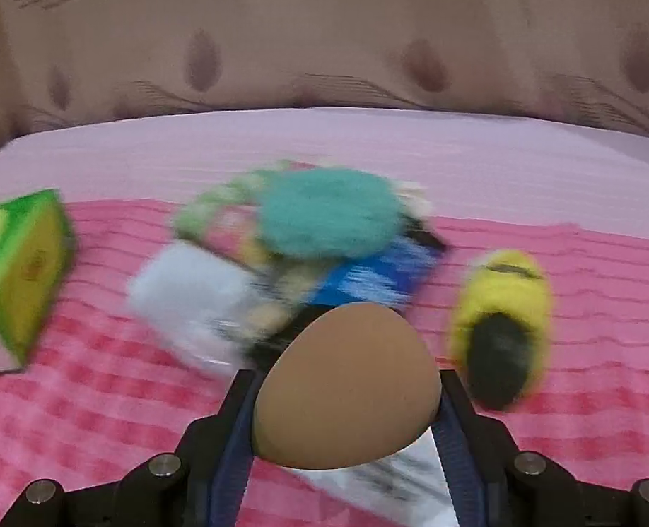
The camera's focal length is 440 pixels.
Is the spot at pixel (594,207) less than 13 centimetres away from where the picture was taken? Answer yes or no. No
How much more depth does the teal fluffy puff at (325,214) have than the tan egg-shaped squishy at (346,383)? Roughly 13 centimetres
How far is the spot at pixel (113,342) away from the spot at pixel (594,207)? Roughly 37 centimetres
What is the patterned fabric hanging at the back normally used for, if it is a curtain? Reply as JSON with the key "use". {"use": "covering a window or dividing off a space"}
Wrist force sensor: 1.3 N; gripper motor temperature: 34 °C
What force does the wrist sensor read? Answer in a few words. 1.3 N
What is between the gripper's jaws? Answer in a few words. A tan, egg-shaped object
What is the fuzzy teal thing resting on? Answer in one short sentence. It is resting on top of a pile of mixed items.
